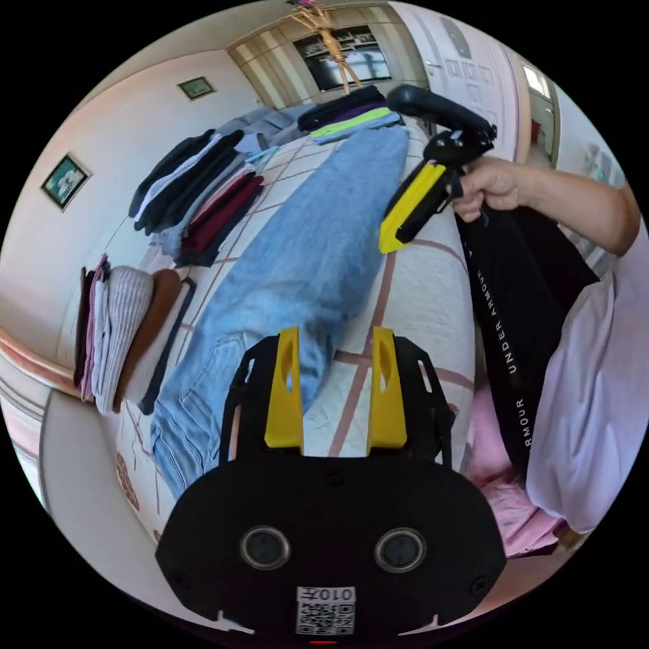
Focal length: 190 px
(1) depth check: pixel 462,249 vs pixel 316,438, which is farther
Solution: pixel 462,249
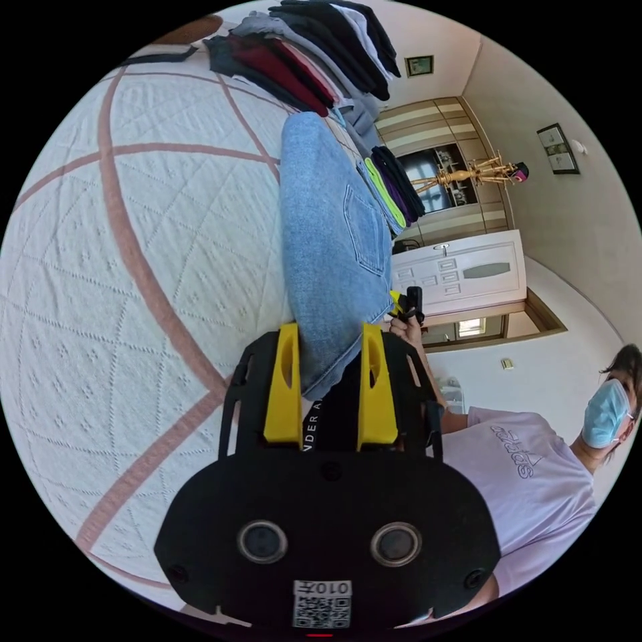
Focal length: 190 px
(2) depth check: pixel 436,247 vs pixel 245,217, which is farther
Solution: pixel 436,247
